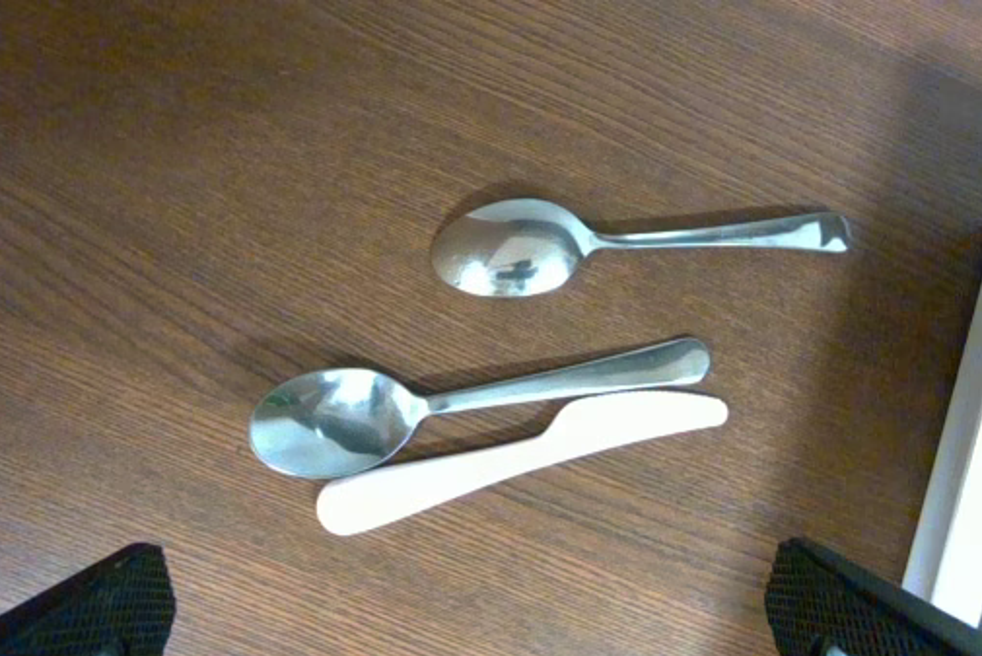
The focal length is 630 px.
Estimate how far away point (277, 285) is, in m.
0.265
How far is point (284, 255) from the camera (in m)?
0.267
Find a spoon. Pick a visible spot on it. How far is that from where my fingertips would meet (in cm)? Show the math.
Where the fingertips would meet: pixel (469, 576), depth ≈ 9.5 cm
Spoon: pixel (337, 419), depth ≈ 24.1 cm
Ahead = object depth − fingertip depth = 24.1 − 9.5 = 14.6 cm
Right of the fingertips ≈ -5.2 cm
Down from the fingertips ≈ -0.8 cm
Total distance = √(ahead² + right² + down²) = √(14.6² + (-5.2)² + (-0.8)²) = 15.5 cm
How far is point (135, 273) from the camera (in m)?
0.261
